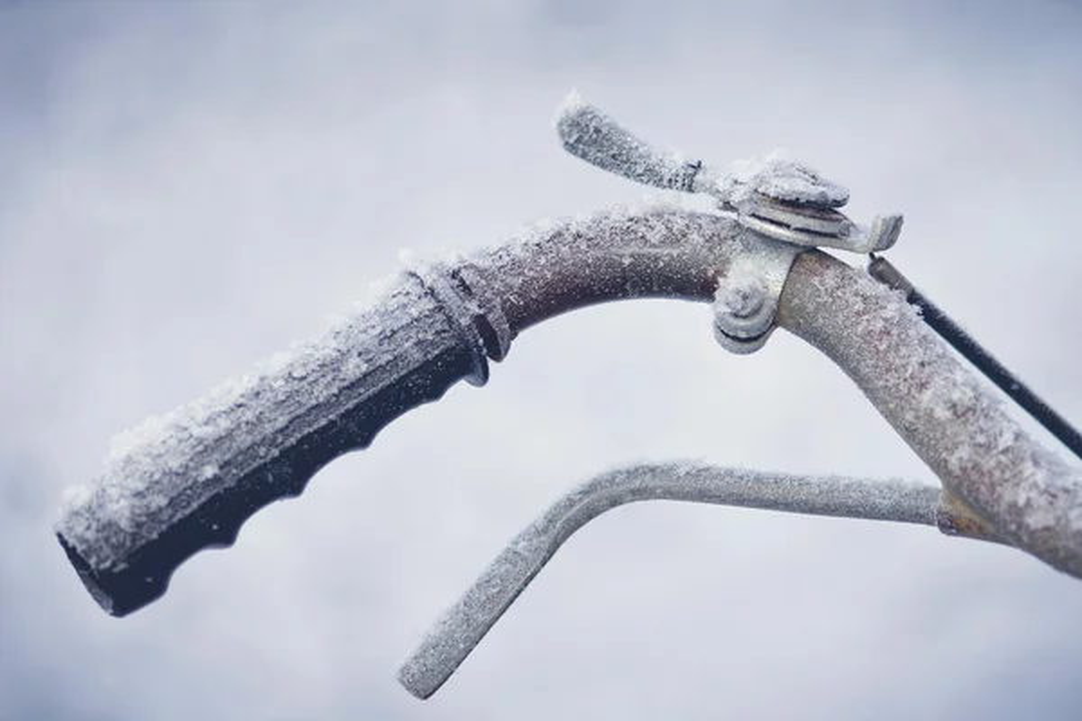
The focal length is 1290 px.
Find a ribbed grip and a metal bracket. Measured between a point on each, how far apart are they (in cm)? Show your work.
Ribbed grip: at (256, 442), depth ~ 30.5 cm
Metal bracket: at (752, 292), depth ~ 33.3 cm
Offset across the image ~ 12.7 cm
Depth offset = 33.3 - 30.5 = 2.8 cm
Total distance = sqrt(offset across the image**2 + depth offset**2) = sqrt(12.7**2 + 2.8**2) = 13.0 cm
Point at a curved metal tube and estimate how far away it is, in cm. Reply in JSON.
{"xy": [648, 487], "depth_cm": 38.2}
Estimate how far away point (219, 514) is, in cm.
30.2
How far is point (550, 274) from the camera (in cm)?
33.9
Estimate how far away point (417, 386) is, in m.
0.32
